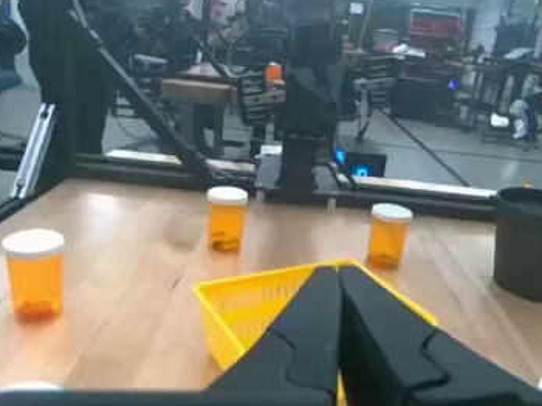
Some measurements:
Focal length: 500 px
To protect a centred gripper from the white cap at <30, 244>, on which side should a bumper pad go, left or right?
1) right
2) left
2
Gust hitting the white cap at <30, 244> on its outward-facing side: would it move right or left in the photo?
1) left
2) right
2
